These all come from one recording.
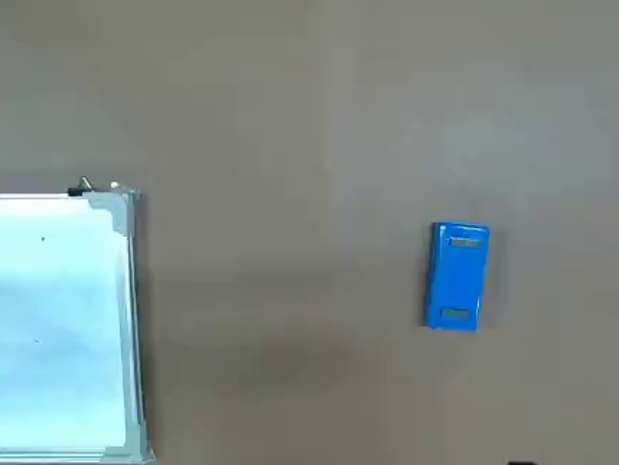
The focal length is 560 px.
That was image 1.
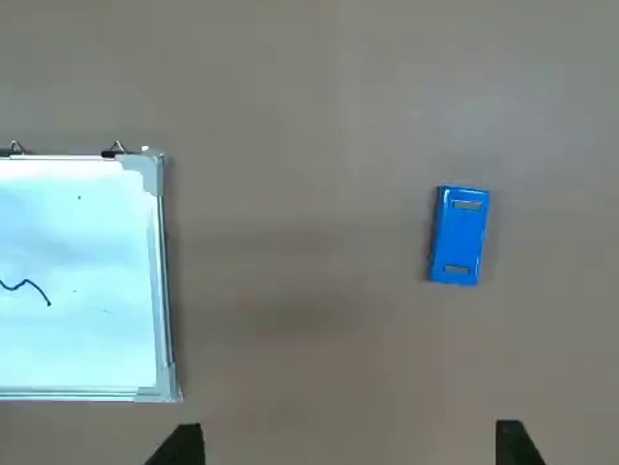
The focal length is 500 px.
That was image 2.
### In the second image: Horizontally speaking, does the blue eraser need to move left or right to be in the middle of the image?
left

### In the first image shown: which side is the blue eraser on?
right

